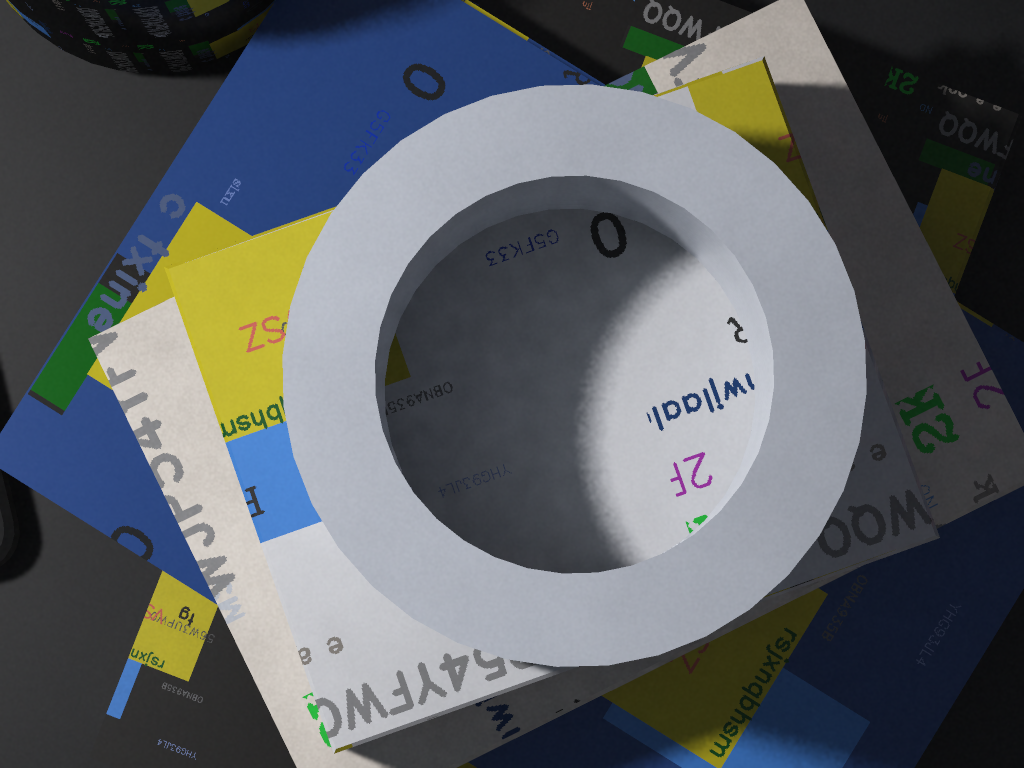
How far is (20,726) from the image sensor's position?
75.0 centimetres

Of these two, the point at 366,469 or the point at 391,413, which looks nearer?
the point at 366,469

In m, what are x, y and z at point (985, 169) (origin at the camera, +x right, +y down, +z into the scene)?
(0.107, -0.048, 0.730)

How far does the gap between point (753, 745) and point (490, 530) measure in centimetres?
8.6

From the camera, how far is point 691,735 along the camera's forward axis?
2.306ft

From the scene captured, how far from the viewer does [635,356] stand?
662 mm

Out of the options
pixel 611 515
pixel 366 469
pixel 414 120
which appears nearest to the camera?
pixel 366 469

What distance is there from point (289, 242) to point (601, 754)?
0.133m

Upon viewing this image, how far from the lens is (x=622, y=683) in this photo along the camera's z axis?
2.267 feet

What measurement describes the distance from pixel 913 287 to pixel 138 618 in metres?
0.197

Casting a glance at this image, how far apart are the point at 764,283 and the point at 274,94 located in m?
0.148

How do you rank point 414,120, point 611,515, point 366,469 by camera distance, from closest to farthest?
1. point 366,469
2. point 611,515
3. point 414,120

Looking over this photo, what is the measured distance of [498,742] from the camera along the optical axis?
0.690 meters

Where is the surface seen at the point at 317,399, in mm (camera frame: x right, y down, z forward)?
(-37, 3, 614)

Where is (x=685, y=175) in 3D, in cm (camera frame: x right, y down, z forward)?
(3.3, -4.0, 61.7)

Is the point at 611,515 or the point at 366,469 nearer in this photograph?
the point at 366,469

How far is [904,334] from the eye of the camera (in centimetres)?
69.6

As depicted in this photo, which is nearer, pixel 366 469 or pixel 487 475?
pixel 366 469

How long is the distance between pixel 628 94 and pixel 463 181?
3.6 cm

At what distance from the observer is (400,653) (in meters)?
0.658

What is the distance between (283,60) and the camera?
714 mm

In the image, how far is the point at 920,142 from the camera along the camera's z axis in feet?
2.395

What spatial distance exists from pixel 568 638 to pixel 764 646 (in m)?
0.105
